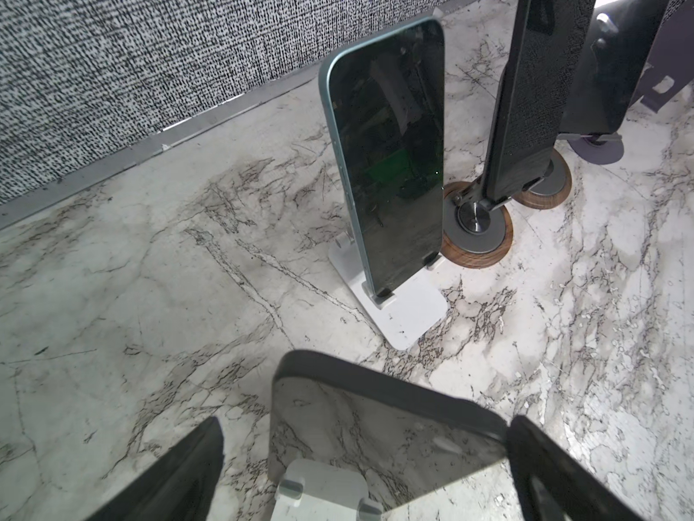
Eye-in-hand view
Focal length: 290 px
Which way, closer to the camera or farther from it, must the white stand @ x=410, y=311 be carried to arrive at the phone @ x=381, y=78?
closer
To land on the phone, should the white stand @ x=410, y=311 move up or down on screen?
up
